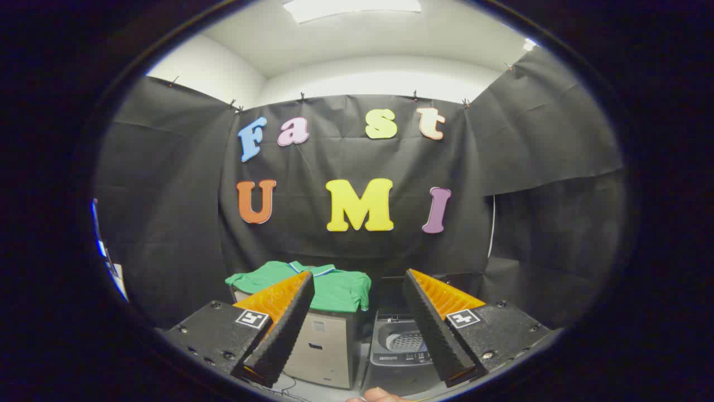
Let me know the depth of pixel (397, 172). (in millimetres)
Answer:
955 mm
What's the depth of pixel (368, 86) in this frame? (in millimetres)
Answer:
1057 mm
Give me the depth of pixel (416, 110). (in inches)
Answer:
37 in
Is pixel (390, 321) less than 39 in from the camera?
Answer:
Yes
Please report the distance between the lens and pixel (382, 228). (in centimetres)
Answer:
96 cm
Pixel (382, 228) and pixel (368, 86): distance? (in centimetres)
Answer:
115 cm
